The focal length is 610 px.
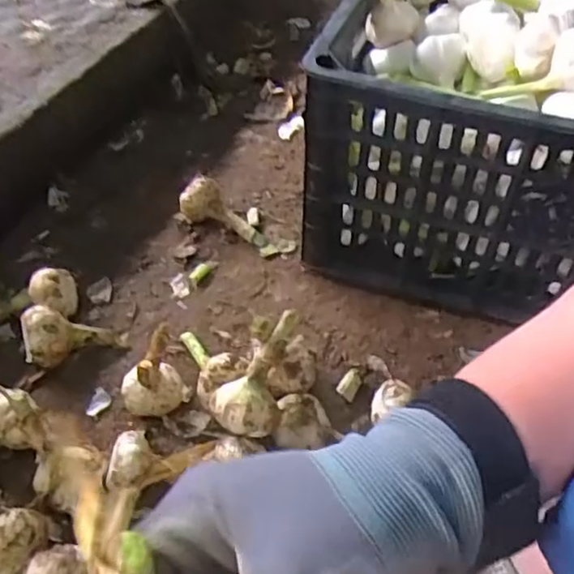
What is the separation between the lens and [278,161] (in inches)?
29.83

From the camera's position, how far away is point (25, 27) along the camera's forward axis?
28.72 inches

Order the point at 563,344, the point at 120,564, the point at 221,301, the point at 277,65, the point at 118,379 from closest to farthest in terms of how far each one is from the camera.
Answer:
the point at 120,564 < the point at 563,344 < the point at 118,379 < the point at 221,301 < the point at 277,65

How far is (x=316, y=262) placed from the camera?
61.9 cm

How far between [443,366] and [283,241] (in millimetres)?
217

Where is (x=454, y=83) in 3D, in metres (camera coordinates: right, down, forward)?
(0.154, -0.187, 0.566)

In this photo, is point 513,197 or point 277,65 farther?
point 277,65

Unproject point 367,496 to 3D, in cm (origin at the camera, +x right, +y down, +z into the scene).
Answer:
(2.7, 7.0, 20.6)

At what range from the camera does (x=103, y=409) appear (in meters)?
0.522

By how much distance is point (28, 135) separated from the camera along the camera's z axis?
628 mm

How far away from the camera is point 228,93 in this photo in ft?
2.744

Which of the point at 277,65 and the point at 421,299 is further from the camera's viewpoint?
the point at 277,65

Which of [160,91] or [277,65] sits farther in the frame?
[277,65]

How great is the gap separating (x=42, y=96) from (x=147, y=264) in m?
0.203

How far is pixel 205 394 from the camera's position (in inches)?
19.63

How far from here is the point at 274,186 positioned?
72.8 cm

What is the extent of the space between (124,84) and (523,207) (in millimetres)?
495

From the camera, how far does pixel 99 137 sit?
2.297ft

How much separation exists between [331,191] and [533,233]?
17.6 cm

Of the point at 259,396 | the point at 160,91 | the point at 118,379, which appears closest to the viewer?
the point at 259,396

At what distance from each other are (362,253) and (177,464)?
274mm

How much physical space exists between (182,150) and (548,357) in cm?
58.8

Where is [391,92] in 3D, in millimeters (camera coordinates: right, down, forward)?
(77, -144, 454)
